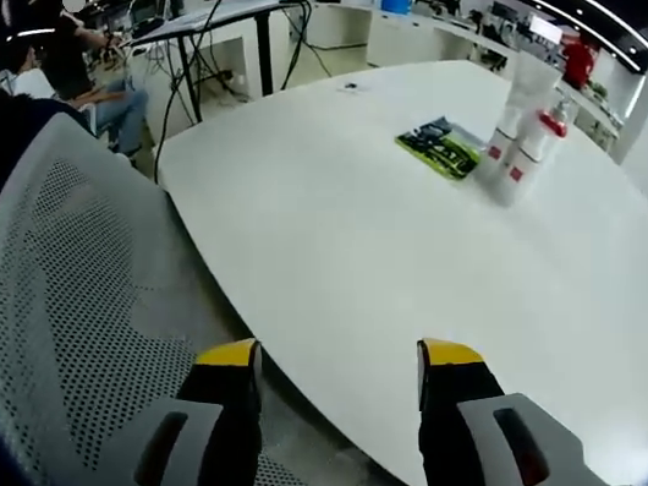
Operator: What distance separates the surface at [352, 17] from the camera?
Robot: Around 2.585 m.
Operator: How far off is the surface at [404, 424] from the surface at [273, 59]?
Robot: 2.203 m or so.
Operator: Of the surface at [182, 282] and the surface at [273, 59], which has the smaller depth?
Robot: Looks like the surface at [182, 282].
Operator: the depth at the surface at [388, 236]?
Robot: About 0.247 m.
